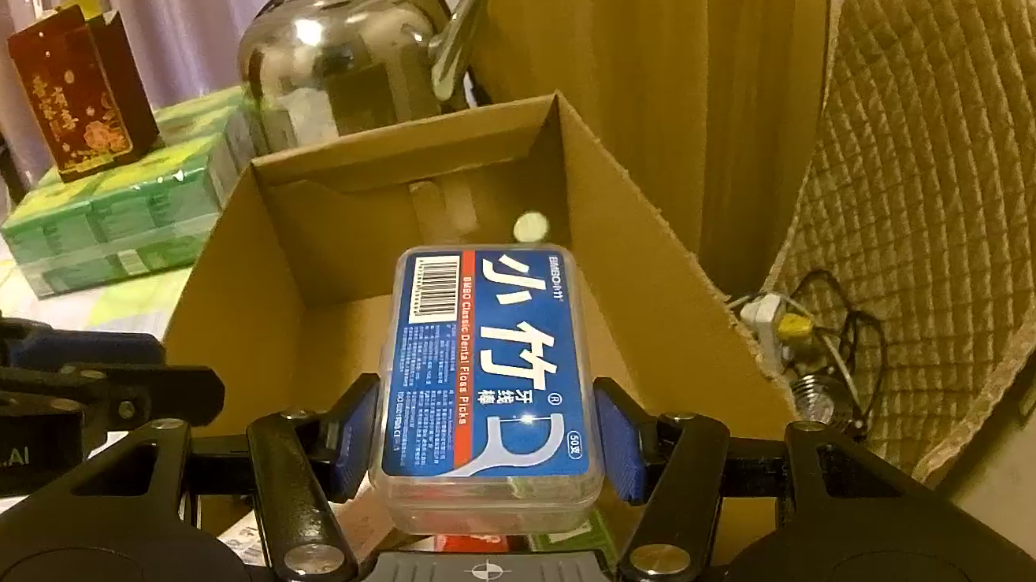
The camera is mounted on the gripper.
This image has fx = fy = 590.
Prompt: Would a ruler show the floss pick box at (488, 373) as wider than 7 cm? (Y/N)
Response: N

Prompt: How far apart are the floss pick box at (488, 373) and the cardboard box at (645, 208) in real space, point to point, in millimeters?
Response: approximately 141 mm

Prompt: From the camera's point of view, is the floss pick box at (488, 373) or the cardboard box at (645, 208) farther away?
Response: the cardboard box

